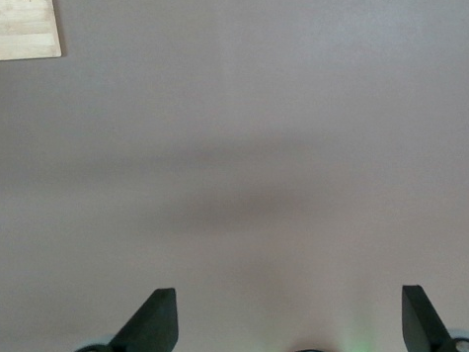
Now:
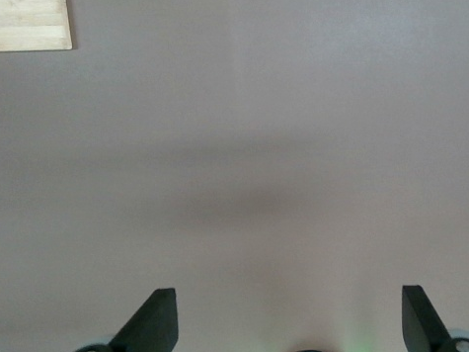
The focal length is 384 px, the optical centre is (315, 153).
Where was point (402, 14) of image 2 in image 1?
[390, 10]
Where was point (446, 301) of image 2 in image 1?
[445, 297]
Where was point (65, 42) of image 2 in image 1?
[54, 49]
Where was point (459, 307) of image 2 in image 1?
[458, 303]
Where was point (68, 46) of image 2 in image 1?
[57, 54]
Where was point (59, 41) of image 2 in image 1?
[48, 48]
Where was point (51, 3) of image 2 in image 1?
[39, 11]
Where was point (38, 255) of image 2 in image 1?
[35, 262]
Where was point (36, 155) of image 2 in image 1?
[29, 163]
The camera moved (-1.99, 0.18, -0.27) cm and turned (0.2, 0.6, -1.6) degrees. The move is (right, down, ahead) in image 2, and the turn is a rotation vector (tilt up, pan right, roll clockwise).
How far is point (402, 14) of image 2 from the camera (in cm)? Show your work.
Same point in image 1: (390, 10)
Lens distortion: small
Without the rotation = (390, 10) rotated by (-0.2, -0.6, 1.6) degrees = (390, 14)
Parallax in x = 390 − 402 = -12 px
Pixels from centre = 390 − 315 = 75 px
Depth = (focal length × move right − pixels from centre × move ahead) / parallax = (384 × (-1.99) − 75 × (-0.27)) / (-12) = (-764.16 − (-20.25)) / (-12) = -743.91 / (-12) = 62.0 cm
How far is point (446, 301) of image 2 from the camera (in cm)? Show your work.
Same point in image 1: (445, 297)
Lens distortion: small
Without the rotation = (445, 297) rotated by (-0.2, -0.6, 1.6) degrees = (437, 302)
Parallax in x = 437 − 446 = -9 px, too small to triangulate
Estimated depth ≈ 71.6 cm
